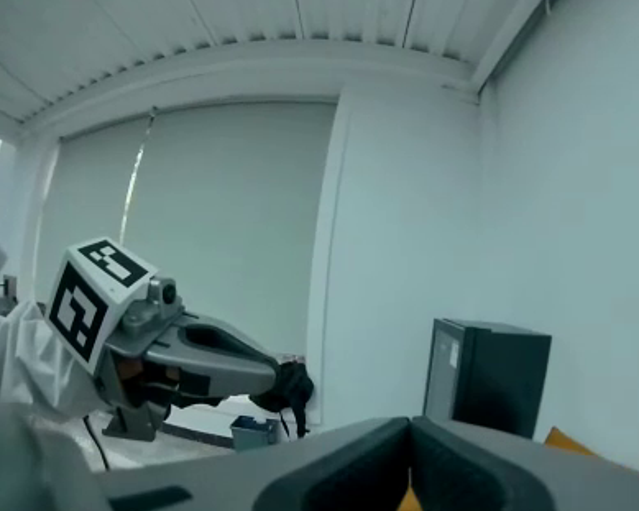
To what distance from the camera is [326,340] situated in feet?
4.476

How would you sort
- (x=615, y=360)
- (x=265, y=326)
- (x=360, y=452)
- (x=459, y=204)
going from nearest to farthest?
(x=360, y=452), (x=615, y=360), (x=459, y=204), (x=265, y=326)

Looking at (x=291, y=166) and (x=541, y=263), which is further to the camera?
(x=291, y=166)

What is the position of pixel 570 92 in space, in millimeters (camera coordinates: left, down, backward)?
(-972, -775, -624)

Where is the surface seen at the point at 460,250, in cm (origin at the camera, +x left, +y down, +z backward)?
(-80.6, -4.9, -128.3)

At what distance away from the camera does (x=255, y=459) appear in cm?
6.4

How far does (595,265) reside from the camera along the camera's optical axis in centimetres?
47.5

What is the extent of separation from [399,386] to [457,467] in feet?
4.613

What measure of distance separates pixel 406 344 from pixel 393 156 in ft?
3.727

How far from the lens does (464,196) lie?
133.6 centimetres

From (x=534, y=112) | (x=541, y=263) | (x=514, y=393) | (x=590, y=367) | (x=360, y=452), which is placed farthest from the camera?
(x=534, y=112)

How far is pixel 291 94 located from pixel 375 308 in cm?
164.8

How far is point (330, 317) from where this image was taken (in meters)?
1.378

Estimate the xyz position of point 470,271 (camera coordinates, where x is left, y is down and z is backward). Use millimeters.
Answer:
(-862, 77, -1249)

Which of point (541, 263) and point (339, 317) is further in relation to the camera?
point (339, 317)

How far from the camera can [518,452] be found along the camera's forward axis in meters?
0.044

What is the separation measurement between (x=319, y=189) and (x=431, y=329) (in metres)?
1.116

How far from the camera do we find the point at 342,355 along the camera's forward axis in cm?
133.0

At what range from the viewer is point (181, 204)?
6.096 feet

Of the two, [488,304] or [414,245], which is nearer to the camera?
[488,304]

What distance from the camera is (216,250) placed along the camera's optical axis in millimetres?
1741

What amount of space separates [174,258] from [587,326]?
91.27 inches

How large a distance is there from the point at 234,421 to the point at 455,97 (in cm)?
258.8
